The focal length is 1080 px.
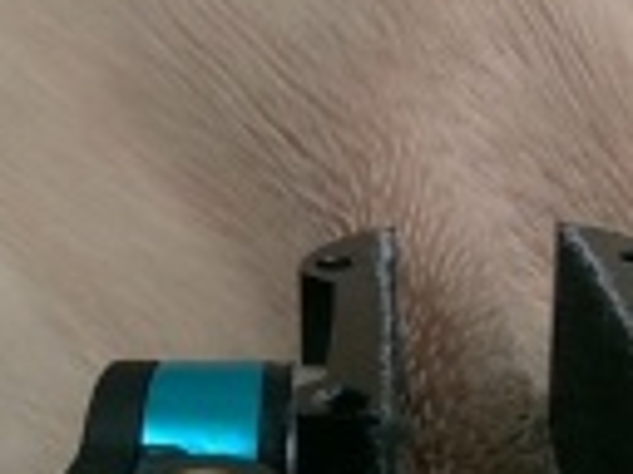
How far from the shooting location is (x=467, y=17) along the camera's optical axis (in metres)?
0.174

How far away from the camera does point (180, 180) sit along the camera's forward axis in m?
0.169

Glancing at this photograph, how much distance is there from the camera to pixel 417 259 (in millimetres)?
157

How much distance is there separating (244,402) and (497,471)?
67 millimetres

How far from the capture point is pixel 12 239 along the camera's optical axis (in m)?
0.166

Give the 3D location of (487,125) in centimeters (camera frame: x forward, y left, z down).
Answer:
(16.6, -2.7, -1.7)

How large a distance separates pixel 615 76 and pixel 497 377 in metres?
0.054

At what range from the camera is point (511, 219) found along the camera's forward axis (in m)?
0.160

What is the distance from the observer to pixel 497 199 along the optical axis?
0.529 ft

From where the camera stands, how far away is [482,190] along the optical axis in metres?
0.162

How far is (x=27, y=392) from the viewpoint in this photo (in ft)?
0.487

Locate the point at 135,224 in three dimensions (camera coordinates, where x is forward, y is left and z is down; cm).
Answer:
(16.6, 2.7, -0.2)

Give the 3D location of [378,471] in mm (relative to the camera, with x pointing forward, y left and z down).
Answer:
(81, -5, 18)

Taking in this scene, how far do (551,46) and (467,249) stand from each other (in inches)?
1.50

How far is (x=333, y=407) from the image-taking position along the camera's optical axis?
0.081 meters
